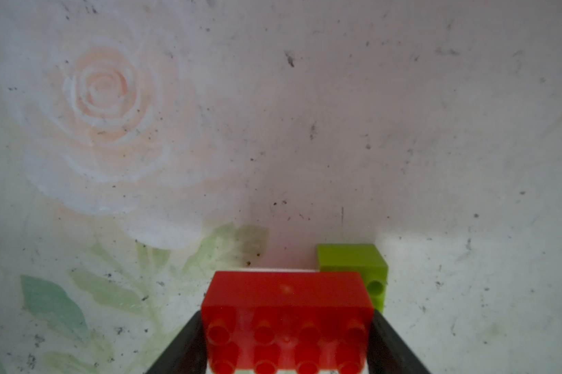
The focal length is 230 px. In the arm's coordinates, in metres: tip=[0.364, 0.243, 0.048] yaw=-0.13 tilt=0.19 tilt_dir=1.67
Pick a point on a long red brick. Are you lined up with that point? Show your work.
Long red brick: pixel (284, 294)
Where the gripper would land: (289, 320)
Error right in the image ≈ -0.001 m
Error up in the image ≈ 0.015 m
Image right, in the arm's axes = (cos(yaw), sin(yaw)) = (cos(-0.13), sin(-0.13)) = (0.992, -0.130)
Image up, in the arm's axes = (-sin(yaw), cos(yaw)) = (0.130, 0.992)
Move = error right × image right + error up × image up = -0.001 × (0.992, -0.130) + 0.015 × (0.130, 0.992) = (0.001, 0.015) m
New position = tip + move = (0.364, 0.243) + (0.001, 0.015) = (0.365, 0.258) m
Distance to move = √(0.001² + 0.015²) = 0.015 m
Lined up (within 0.02 m)? 0.015 < 0.02, so yes
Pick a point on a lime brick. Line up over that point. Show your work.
Lime brick: pixel (353, 258)
Where the gripper would land: (289, 320)
Error right in the image ≈ 0.031 m
Error up in the image ≈ 0.013 m
Image right, in the arm's axes = (cos(yaw), sin(yaw)) = (cos(-0.13), sin(-0.13)) = (0.992, -0.130)
Image up, in the arm's axes = (-sin(yaw), cos(yaw)) = (0.130, 0.992)
Move = error right × image right + error up × image up = 0.031 × (0.992, -0.130) + 0.013 × (0.130, 0.992) = (0.032, 0.009) m
New position = tip + move = (0.364, 0.243) + (0.032, 0.009) = (0.396, 0.252) m
Distance to move = √(0.032² + 0.009²) = 0.033 m
Lined up before the move (within 0.02 m)? 0.033 ≥ 0.02, so no
